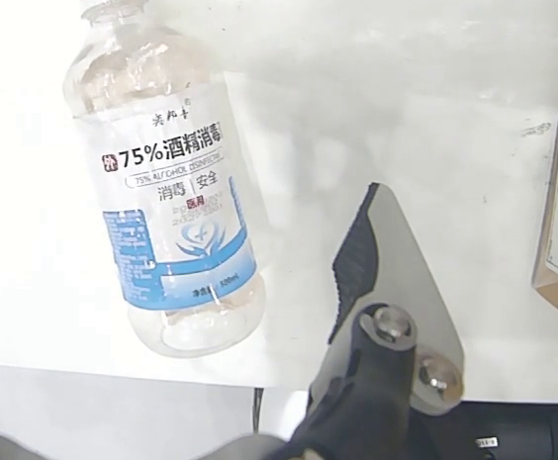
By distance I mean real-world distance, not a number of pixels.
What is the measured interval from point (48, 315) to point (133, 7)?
191 mm

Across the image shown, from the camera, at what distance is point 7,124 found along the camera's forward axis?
231 mm

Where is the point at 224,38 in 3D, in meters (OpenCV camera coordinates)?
(-0.024, -0.095, 0.229)

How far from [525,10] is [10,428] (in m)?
1.225

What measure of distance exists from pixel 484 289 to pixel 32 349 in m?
0.258

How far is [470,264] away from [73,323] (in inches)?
8.63

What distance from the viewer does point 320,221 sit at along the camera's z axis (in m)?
0.266

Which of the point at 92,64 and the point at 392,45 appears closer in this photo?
the point at 92,64

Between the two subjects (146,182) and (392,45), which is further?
(392,45)

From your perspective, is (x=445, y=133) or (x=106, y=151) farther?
(x=445, y=133)

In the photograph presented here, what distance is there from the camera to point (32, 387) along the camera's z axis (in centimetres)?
100.5

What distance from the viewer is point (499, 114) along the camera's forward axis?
255mm

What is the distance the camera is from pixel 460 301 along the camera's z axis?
0.287 metres

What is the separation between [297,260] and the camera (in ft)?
0.895

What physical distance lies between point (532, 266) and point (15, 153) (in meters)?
0.277

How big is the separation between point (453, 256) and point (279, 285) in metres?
0.088

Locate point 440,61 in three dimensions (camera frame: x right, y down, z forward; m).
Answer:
(0.075, -0.079, 0.244)

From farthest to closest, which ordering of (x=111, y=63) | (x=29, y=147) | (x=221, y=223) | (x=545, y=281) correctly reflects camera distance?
(x=545, y=281), (x=29, y=147), (x=221, y=223), (x=111, y=63)

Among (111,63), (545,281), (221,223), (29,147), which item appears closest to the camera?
(111,63)

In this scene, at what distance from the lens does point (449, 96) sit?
250mm

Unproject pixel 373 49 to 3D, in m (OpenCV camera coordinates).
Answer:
(0.045, -0.086, 0.239)

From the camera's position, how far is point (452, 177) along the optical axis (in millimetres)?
264

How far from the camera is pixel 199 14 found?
0.734 feet
